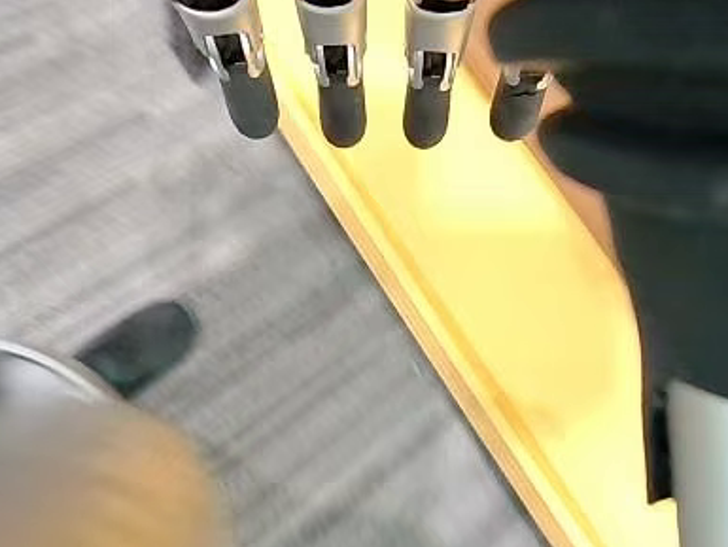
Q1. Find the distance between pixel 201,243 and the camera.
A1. approx. 0.550 m

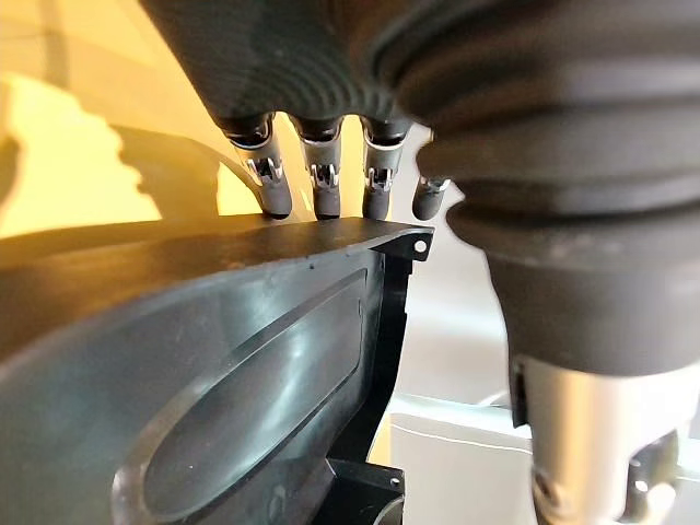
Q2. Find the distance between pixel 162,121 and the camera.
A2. approx. 0.116 m

